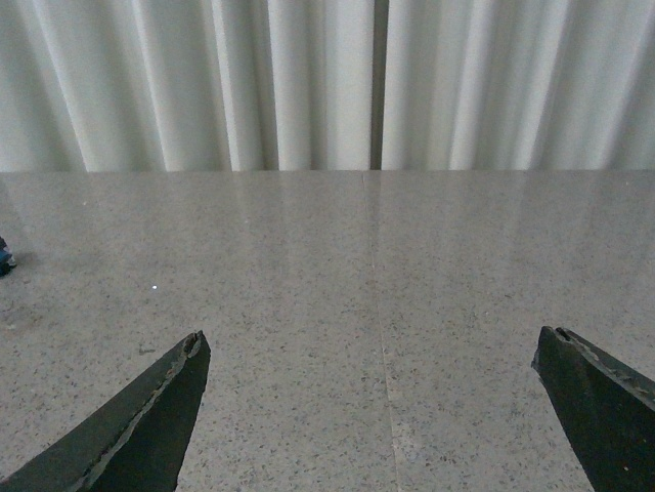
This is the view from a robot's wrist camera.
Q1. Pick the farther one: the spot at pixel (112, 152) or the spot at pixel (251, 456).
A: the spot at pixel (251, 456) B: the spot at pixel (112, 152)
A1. B

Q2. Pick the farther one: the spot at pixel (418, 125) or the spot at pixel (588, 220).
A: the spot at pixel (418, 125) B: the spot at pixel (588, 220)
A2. A

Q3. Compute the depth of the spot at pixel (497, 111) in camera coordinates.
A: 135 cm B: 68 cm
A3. B

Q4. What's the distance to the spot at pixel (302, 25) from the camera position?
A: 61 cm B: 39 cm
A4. A

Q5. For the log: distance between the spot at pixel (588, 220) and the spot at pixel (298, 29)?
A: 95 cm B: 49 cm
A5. B

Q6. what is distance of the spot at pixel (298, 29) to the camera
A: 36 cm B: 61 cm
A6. B

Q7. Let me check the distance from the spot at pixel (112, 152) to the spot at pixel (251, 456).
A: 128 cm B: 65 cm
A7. B

